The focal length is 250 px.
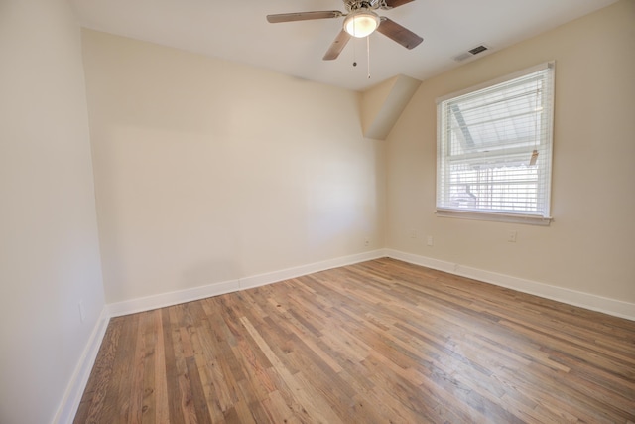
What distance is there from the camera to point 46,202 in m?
1.28

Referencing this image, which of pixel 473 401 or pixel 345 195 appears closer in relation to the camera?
pixel 473 401

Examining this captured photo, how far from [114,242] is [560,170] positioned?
4.30 m

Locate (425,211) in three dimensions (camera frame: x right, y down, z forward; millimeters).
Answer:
(1580, -15, 3664)

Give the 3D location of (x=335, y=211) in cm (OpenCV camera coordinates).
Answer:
(27, -1, 374)

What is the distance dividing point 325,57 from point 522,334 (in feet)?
9.26

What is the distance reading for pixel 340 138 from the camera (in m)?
3.74

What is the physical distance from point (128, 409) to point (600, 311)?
364 cm

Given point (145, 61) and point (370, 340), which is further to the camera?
point (145, 61)

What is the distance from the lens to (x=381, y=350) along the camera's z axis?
1.79 m

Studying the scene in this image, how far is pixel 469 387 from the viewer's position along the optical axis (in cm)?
143

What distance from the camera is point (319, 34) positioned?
2330 millimetres

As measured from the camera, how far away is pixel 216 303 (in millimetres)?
2607

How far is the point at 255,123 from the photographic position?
9.82ft

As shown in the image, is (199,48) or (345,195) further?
(345,195)

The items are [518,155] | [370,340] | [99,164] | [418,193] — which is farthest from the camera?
[418,193]

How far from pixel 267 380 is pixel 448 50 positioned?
3.47m

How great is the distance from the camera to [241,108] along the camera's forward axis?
290cm

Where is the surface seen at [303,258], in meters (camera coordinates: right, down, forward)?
(-0.20, 0.64, 3.44)

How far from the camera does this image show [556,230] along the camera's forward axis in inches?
97.7

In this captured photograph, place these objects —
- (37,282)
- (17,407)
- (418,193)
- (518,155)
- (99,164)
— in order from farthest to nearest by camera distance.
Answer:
(418,193), (518,155), (99,164), (37,282), (17,407)

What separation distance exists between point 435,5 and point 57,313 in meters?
3.26

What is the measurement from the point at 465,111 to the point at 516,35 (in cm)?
82
